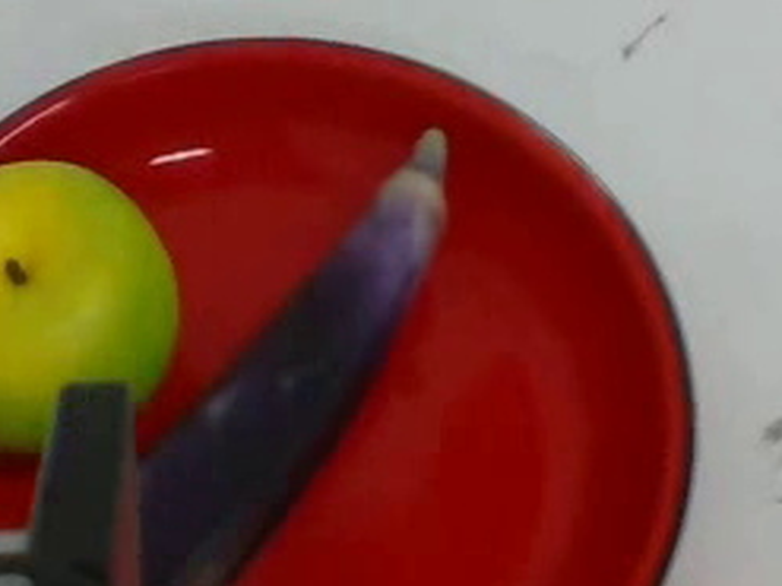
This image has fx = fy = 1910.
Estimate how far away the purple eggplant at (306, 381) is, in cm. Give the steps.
Real size: about 3.6 cm
Edges: (254, 339), (349, 417)
Apparent size = sqrt((349 - 254)^2 + (417 - 339)^2) = 123 px
Distance from the camera = focal length * real size / apparent size = 1910 * 3.6 / 123 = 55.9 cm
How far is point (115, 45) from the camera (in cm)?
65.7
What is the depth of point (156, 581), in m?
0.52
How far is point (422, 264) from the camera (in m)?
0.58
